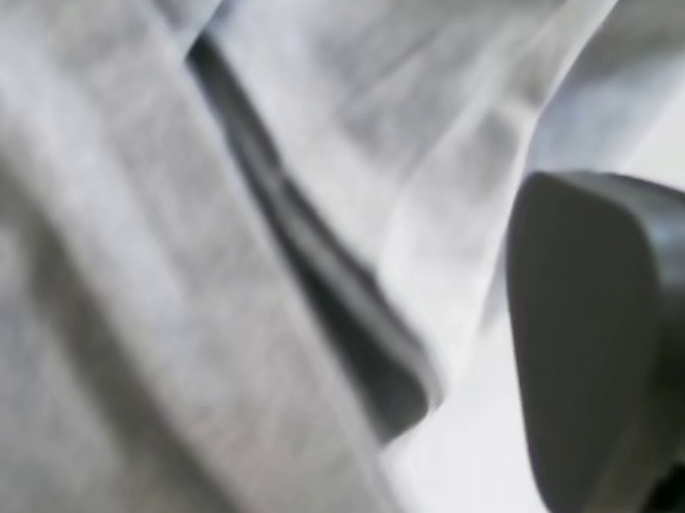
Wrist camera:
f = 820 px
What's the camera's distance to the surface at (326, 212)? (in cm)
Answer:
18.5 cm
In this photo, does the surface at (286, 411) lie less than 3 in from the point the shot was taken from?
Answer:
No
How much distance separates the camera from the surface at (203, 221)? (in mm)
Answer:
177 mm
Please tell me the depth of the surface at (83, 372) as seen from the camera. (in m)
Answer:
0.176 m
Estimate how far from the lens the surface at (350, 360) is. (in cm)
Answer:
18.8 cm
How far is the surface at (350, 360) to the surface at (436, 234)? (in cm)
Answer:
3.6 cm
